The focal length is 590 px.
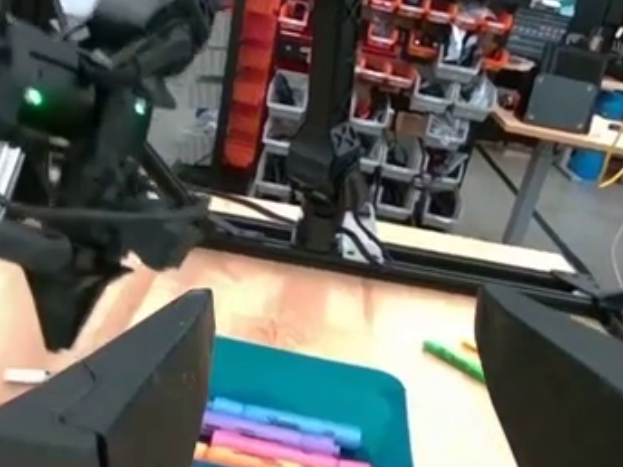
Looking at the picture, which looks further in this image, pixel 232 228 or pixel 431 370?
pixel 232 228

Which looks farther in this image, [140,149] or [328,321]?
[328,321]

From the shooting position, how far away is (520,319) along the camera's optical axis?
0.092m

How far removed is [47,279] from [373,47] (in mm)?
2003

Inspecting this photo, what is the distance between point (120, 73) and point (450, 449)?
0.386 metres

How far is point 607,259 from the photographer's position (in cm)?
311.1

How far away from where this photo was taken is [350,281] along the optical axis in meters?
0.712

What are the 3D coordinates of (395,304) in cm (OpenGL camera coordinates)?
(9.6, -8.2, -68.4)

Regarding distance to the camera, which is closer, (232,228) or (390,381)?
(390,381)

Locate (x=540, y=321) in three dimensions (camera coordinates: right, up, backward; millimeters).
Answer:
(34, -13, -91)

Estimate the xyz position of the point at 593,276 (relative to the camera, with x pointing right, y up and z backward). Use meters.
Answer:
(1.360, -0.204, -2.912)

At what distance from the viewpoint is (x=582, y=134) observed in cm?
224.9

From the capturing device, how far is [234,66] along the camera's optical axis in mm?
2587

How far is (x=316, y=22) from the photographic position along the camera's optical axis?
0.593 metres

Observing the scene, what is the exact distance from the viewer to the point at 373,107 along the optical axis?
91.22 inches

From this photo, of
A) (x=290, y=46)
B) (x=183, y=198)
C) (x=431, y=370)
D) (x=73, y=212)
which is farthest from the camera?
(x=290, y=46)

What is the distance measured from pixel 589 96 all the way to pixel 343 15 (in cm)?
195.8

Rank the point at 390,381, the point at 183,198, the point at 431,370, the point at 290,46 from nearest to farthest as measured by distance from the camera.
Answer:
the point at 390,381 < the point at 431,370 < the point at 183,198 < the point at 290,46

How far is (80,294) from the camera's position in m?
0.383

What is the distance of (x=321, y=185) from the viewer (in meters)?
0.678

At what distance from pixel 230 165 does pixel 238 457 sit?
7.827 ft

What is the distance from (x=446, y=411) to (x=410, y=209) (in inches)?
77.08

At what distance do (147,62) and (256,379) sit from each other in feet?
0.816
